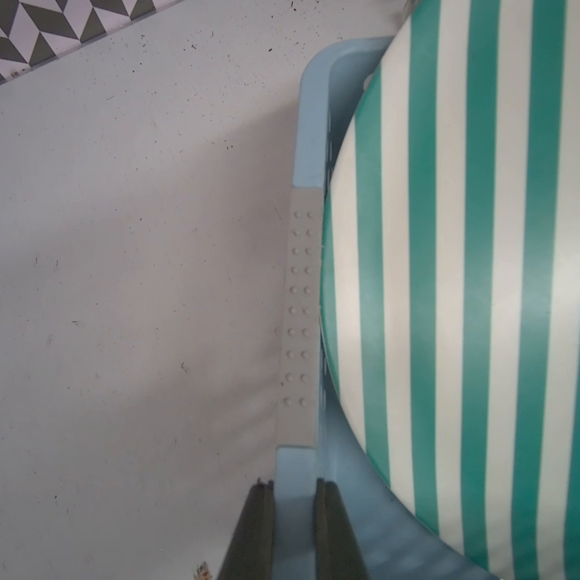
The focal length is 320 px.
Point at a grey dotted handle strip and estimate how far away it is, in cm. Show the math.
Position in the image: (299, 369)
Edges: (295, 445), (308, 187)
Apparent size = √((308 - 295)² + (445 - 187)²) = 258 px
Actual size ≈ 8.8 cm
Distance from the camera = focal length · actual size / apparent size = 320 · 8.8 / 258 = 10.9 cm
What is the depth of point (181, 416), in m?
0.179
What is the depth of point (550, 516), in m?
0.127
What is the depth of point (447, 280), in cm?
12.1
